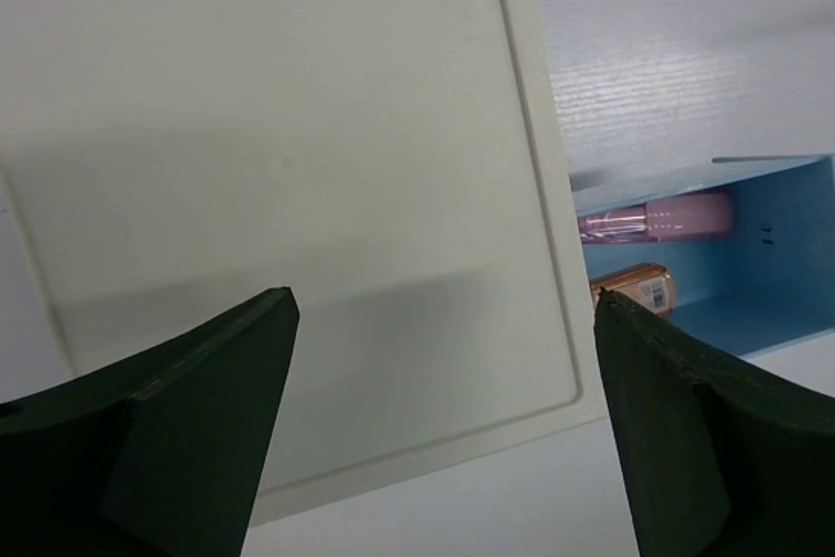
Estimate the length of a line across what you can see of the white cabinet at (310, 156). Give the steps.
Real size ~ 16.6 cm
Edges: (12, 213), (552, 111)
Size in pixels = sqrt((552 - 12)**2 + (213 - 111)**2) = 550 px
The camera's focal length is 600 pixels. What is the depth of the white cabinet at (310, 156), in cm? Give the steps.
Distance = focal length * real size / size in pixels = 600 * 16.6 / 550 = 18.1 cm
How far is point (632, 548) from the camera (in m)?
0.412
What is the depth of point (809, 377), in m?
0.423
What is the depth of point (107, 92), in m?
0.173
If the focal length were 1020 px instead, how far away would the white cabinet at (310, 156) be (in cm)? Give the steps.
Distance = focal length * real size / size in pixels = 1020 * 16.6 / 550 = 30.8 cm
